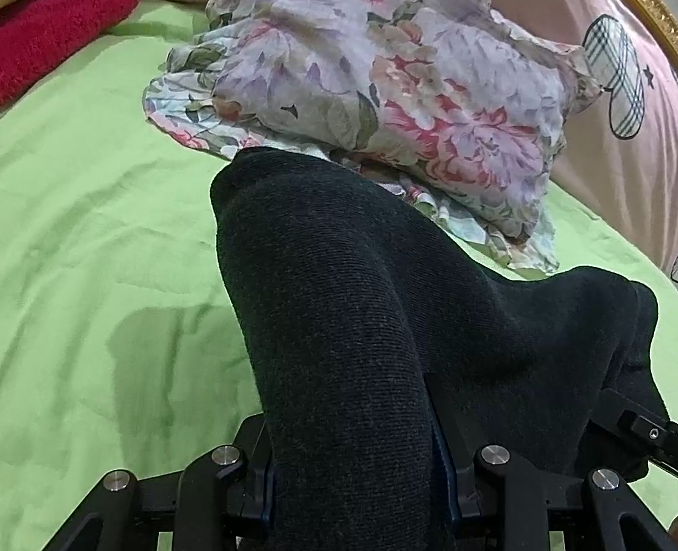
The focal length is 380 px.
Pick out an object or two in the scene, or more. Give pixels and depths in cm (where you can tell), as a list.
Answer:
- green bed sheet [32, 273]
- floral pillow [386, 66]: 29.7 cm

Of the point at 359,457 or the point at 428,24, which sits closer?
the point at 359,457

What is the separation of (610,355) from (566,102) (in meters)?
0.347

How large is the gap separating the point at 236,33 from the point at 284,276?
32.2cm

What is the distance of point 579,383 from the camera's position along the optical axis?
15.0cm

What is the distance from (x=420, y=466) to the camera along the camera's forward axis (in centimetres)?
7.7

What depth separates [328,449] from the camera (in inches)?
3.02

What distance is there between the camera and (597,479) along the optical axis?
0.061 meters

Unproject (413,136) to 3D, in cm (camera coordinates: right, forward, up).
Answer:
(6.4, 31.2, 12.2)

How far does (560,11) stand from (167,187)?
45.5 centimetres

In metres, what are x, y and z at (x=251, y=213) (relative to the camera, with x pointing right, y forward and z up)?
(-0.025, 0.105, 0.018)

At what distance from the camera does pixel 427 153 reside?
0.321 m

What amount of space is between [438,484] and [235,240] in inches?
3.36

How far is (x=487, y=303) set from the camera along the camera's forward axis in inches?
5.36

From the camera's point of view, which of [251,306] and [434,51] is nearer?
[251,306]

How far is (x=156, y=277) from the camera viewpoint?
0.636ft

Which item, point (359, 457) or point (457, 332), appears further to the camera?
point (457, 332)

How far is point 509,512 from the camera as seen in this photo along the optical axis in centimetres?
5.7
